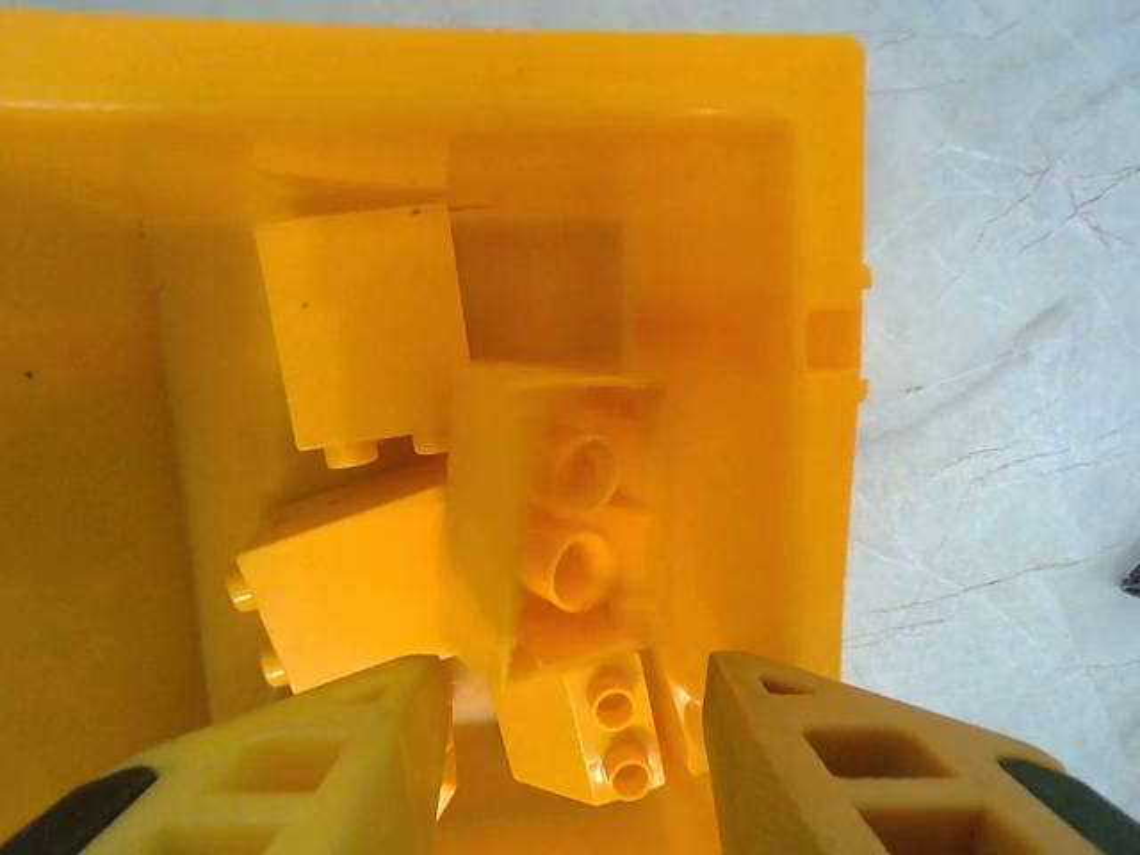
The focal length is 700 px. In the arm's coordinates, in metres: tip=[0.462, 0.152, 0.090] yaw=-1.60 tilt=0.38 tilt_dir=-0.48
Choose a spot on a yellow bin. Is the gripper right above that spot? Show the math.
Yellow bin: pixel (132, 312)
Where the gripper would land: (541, 607)
Error right in the image: about -0.076 m
Error up in the image: about 0.054 m
Image right, in the arm's axes = (cos(yaw), sin(yaw)) = (cos(-1.60), sin(-1.60)) = (-0.029, -1.000)
Image up, in the arm's axes = (-sin(yaw), cos(yaw)) = (1.000, -0.029)
Move = error right * image right + error up * image up = -0.076 * (-0.029, -1.000) + 0.054 * (1.000, -0.029) = (0.056, 0.074) m
New position = tip + move = (0.462, 0.152) + (0.056, 0.074) = (0.518, 0.226) m
Length of the move = sqrt(0.056^2 + 0.074^2) = 0.093 m
Lined up (within 0.02 m)? 0.093 >= 0.02, so no
